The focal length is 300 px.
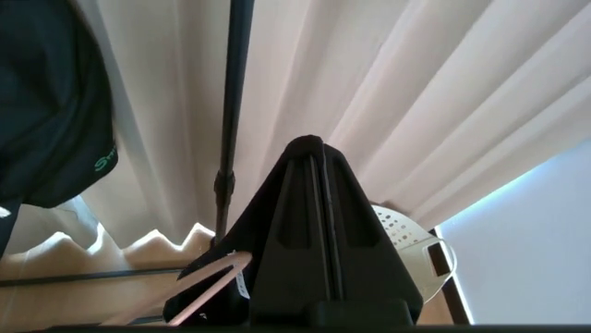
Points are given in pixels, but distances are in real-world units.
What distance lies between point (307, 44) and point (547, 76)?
1.643ft

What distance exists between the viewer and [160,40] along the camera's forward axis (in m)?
0.454

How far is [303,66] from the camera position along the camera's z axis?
1.830ft

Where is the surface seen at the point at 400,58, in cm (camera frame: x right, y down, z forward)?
(19.6, -19.5, 53.6)

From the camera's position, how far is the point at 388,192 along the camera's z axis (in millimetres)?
1025

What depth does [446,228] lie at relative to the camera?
3.904 ft

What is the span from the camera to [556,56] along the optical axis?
55.5cm

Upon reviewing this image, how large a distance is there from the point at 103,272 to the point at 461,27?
1.240m

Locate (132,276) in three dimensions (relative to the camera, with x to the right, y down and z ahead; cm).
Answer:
(-56.4, 38.8, 104.3)

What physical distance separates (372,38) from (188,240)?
990 mm

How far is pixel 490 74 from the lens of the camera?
583 mm

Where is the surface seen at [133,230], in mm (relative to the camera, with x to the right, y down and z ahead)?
(-545, 221, 1015)

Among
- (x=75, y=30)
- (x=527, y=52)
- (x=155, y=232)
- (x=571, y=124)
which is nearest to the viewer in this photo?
(x=75, y=30)

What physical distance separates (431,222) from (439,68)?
92.2 centimetres

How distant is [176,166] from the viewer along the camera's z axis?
2.494 ft

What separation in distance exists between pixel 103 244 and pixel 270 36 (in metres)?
0.999

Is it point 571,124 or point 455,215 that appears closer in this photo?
point 571,124

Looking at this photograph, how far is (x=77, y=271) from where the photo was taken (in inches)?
39.76

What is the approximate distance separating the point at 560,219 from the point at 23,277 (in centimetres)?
165.9

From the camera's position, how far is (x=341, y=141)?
748mm

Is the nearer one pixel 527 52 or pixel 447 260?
pixel 527 52

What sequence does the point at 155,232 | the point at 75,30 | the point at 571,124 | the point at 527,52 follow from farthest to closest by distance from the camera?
the point at 155,232
the point at 571,124
the point at 527,52
the point at 75,30

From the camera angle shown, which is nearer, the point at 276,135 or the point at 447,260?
the point at 276,135
